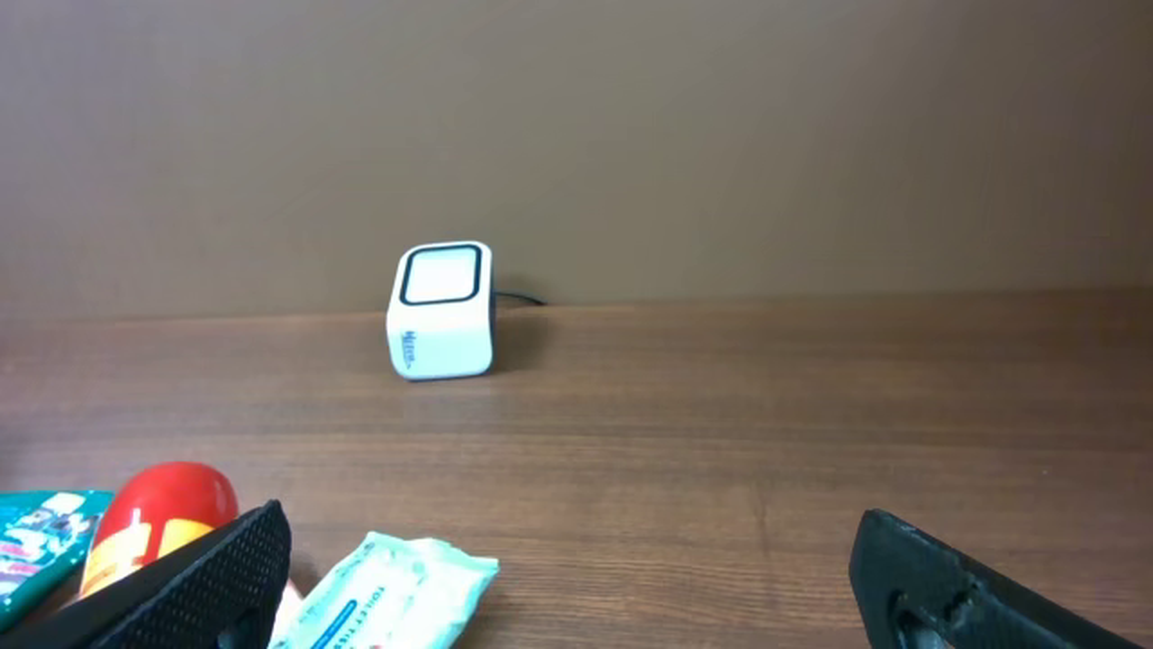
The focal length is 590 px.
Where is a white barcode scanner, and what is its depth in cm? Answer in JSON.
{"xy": [438, 323], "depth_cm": 49.9}
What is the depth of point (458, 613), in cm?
27.3
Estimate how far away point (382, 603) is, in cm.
27.2
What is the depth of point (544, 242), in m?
0.615
